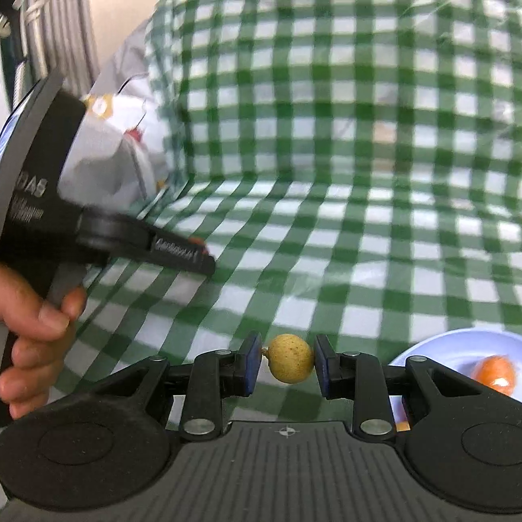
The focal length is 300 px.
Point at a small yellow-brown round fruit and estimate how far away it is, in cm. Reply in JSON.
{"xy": [289, 355], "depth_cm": 12.2}
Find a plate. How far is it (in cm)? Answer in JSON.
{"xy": [459, 352], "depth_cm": 20.4}
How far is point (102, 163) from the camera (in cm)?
33.8
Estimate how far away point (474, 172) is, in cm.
37.0
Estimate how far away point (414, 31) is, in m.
0.293
